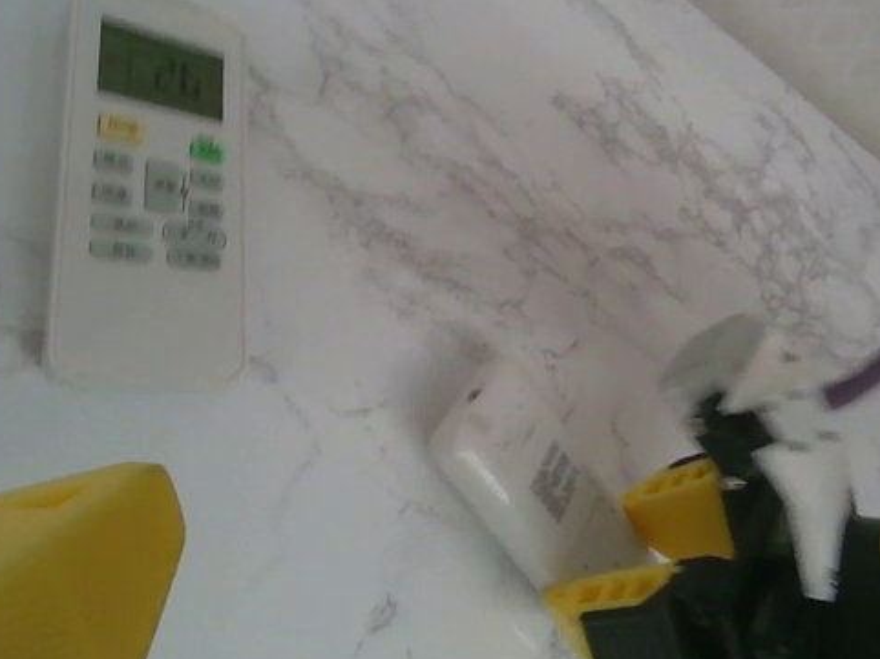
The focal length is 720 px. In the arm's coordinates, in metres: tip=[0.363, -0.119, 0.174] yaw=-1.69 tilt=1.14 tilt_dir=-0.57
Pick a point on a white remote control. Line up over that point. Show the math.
White remote control: at (146, 314)
Spot straight below the gripper: (149, 561)
Error right in the picture ≈ -0.021 m
Error up in the picture ≈ 0.066 m
Picture right, in the arm's axes = (cos(yaw), sin(yaw)) = (cos(-1.69), sin(-1.69)) = (-0.119, -0.993)
Picture up, in the arm's axes = (-sin(yaw), cos(yaw)) = (0.993, -0.119)
Move = error right * picture right + error up * picture up = -0.021 * (-0.119, -0.993) + 0.066 * (0.993, -0.119) = (0.068, 0.013) m
Target = tip + move = (0.363, -0.119) + (0.068, 0.013) = (0.431, -0.106) m
Distance to move = sqrt(0.068^2 + 0.013^2) = 0.069 m
Lined up before the move (within 0.02 m)? 0.069 >= 0.02, so no
